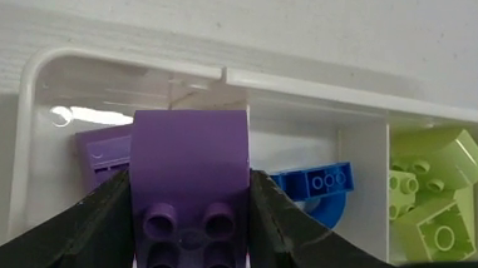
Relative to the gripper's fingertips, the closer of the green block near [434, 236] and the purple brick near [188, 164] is the purple brick.
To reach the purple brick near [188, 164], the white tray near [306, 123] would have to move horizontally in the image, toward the left.
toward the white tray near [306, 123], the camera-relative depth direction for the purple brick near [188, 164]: farther
